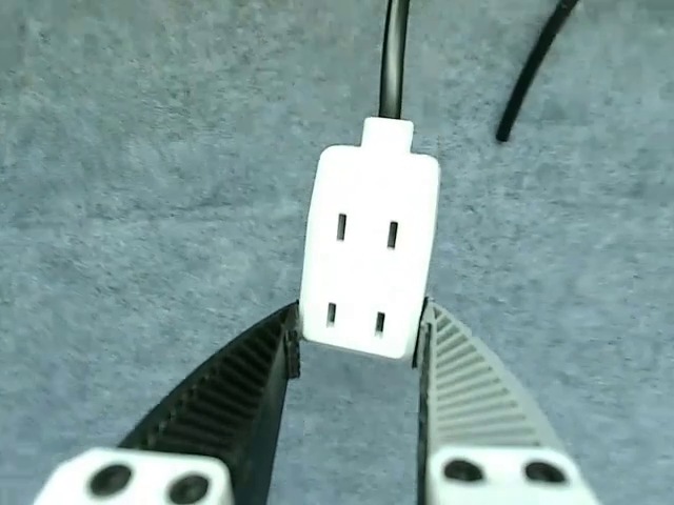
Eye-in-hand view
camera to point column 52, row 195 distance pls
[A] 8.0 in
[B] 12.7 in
[A] 8.0 in
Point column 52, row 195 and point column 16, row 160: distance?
0.8 in
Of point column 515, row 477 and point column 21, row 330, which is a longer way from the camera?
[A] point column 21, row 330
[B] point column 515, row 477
[A] point column 21, row 330
